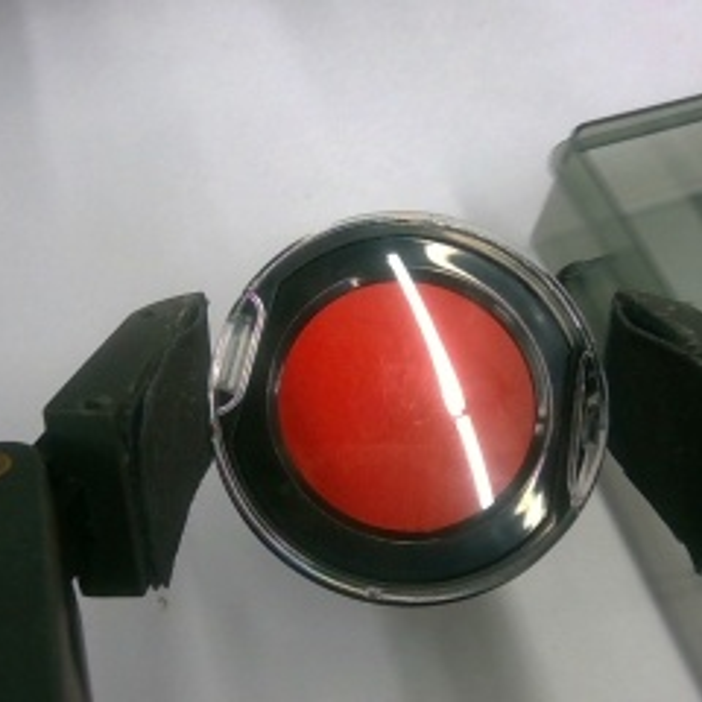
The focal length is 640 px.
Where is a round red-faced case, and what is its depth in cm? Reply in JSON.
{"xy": [410, 396], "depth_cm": 8.6}
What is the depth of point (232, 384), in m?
0.087
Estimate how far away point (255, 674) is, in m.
0.131
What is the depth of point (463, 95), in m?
0.200
